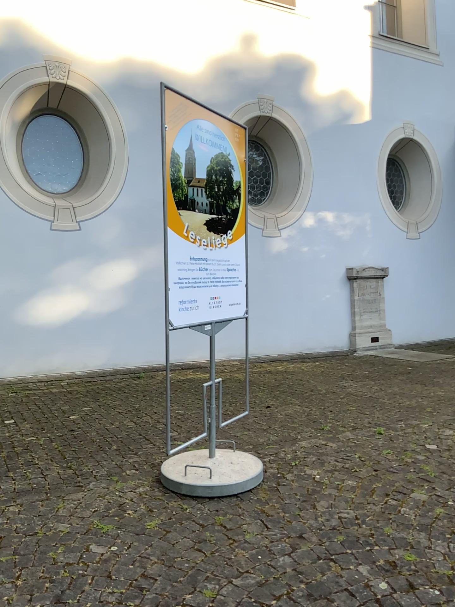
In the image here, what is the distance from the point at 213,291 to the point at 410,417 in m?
2.41

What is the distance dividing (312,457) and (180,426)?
1436 millimetres

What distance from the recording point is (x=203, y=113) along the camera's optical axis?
2.94m

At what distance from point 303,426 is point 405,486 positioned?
1.31 metres

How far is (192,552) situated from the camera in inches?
89.4

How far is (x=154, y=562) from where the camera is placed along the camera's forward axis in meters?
2.19

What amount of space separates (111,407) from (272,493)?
2.53m

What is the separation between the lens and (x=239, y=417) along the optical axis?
14.6 ft

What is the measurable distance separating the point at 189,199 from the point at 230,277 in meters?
0.64

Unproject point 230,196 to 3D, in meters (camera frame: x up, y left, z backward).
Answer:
(0.66, -0.02, -3.31)

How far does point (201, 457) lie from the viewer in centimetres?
318

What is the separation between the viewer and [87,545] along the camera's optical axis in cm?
231

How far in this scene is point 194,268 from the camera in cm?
300

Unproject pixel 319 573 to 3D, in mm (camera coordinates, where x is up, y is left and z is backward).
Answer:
(-1156, -390, -2105)

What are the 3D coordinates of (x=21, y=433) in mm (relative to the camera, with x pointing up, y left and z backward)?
(-1111, 1665, -4090)

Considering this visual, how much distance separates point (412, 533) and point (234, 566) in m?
0.90

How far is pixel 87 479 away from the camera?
122 inches

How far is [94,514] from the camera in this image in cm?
261
